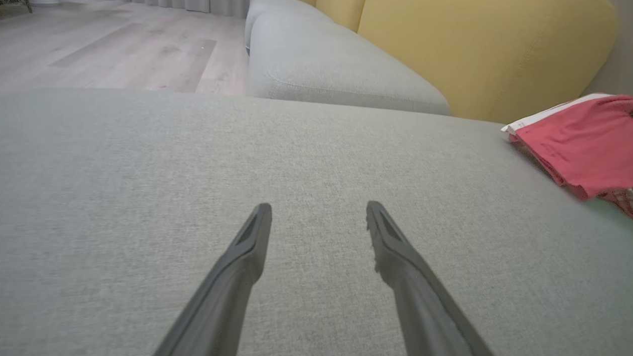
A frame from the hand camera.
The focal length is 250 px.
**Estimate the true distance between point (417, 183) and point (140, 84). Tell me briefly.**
approx 140.9 centimetres

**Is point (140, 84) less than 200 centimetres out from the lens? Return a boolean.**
True

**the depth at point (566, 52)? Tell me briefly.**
The camera is 57.1 centimetres from point (566, 52).

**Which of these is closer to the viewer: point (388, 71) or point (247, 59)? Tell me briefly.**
Going with point (388, 71).

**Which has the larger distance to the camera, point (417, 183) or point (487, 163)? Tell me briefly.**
The more distant is point (487, 163).

